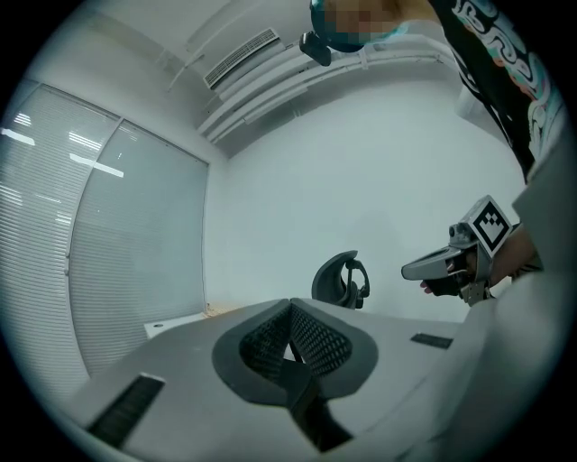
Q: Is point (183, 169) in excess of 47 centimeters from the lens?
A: Yes
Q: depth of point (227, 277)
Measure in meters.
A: That's 1.332 meters.
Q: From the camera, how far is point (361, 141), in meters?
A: Maybe 0.902 meters.
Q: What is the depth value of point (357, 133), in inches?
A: Roughly 36.3 inches from the viewpoint.
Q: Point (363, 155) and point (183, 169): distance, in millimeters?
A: Close to 1632 millimeters.
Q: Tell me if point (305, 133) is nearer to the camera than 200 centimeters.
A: Yes
